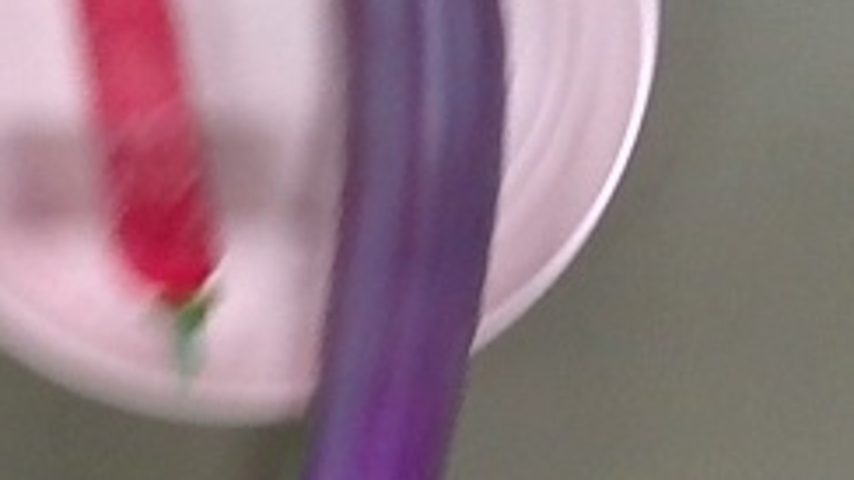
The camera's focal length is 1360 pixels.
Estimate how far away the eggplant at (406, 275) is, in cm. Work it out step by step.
Physical span ≈ 3.6 cm
Edges: (335, 271), (485, 281)
Apparent span = sqrt((485 - 335)^2 + (281 - 271)^2) = 150 px
Distance = focal length * physical span / apparent span = 1360 * 3.6 / 150 = 32.6 cm
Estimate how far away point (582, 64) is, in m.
0.36
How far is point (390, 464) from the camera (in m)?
0.33
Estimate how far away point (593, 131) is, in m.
0.36
